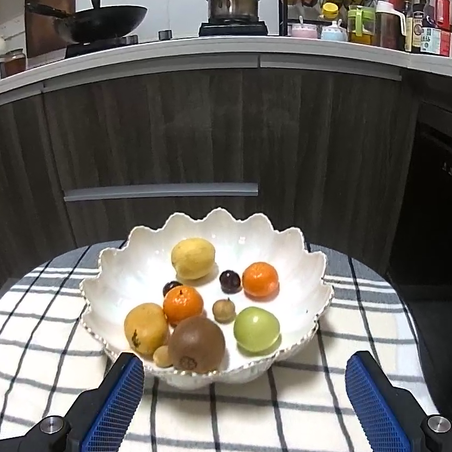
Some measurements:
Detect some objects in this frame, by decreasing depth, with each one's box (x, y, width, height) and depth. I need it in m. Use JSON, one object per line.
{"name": "white scalloped bowl", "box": [81, 209, 252, 181], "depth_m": 0.432}
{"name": "dark purple grape", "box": [219, 270, 23, 24], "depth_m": 0.427}
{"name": "yellow mango", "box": [124, 303, 45, 53], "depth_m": 0.334}
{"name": "brown kiwi", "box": [168, 315, 57, 58], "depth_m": 0.306}

